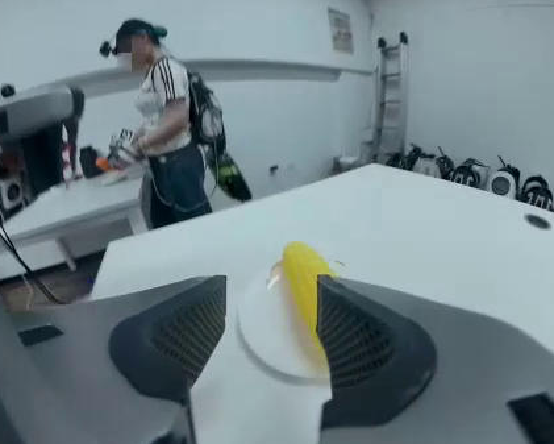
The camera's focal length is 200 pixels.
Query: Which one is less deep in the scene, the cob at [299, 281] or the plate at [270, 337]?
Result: The plate
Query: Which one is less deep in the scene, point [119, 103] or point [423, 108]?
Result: Point [119, 103]
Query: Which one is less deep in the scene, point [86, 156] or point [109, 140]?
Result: Point [86, 156]
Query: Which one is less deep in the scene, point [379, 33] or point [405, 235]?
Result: Point [405, 235]
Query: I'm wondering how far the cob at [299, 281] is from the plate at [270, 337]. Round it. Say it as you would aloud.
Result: Seven centimetres
